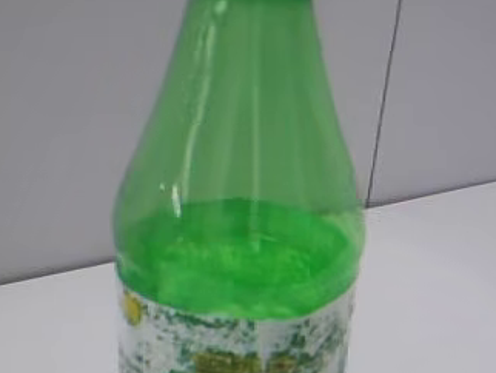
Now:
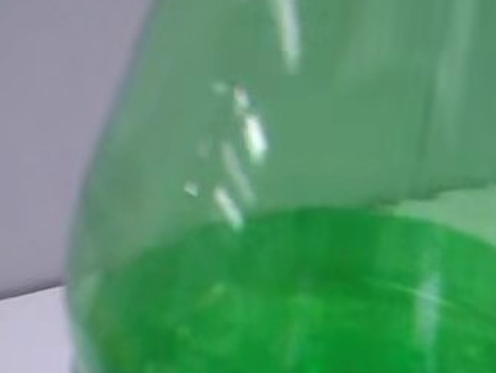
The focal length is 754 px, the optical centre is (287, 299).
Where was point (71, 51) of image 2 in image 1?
[94, 94]
